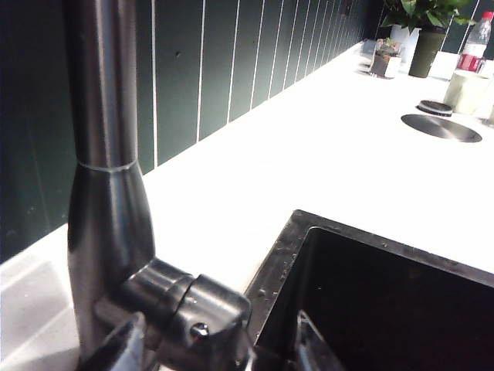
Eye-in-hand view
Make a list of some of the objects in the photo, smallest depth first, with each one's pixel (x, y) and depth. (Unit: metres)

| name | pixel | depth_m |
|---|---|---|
| black faucet | [198, 323] | 0.147 |
| black sink | [380, 303] | 0.378 |
| round metal lid | [434, 126] | 0.771 |
| white cup | [466, 90] | 0.886 |
| round metal lid | [434, 107] | 0.888 |
| plastic bottle | [475, 47] | 1.051 |
| small succulent pot | [386, 61] | 1.161 |
| green potted plant | [433, 17] | 1.221 |

